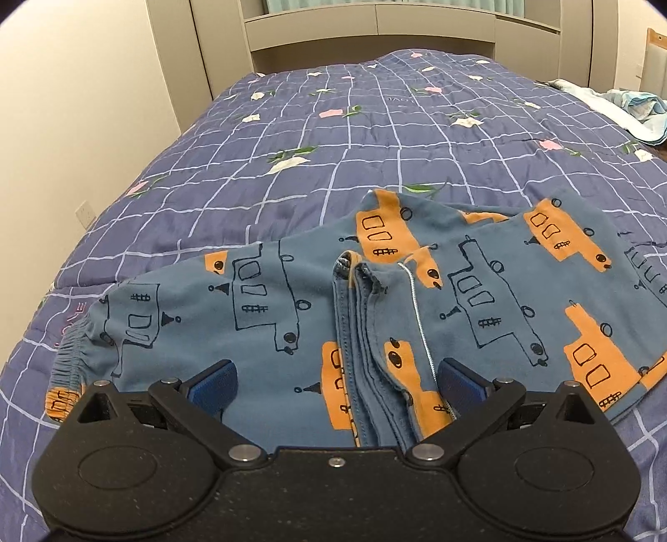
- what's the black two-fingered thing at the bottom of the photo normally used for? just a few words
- gripping and picking things up
- which is nearer, pixel [100, 114] or the folded pants at [417, 300]
- The folded pants at [417, 300].
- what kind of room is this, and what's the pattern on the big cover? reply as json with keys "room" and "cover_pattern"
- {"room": "bedroom", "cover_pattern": "white grid lines with scattered flowers"}
- Are the camera and the bed at [375, 138] more than 80cm apart?
- No.
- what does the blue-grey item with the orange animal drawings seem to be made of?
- it looks like it's made of soft fabric.
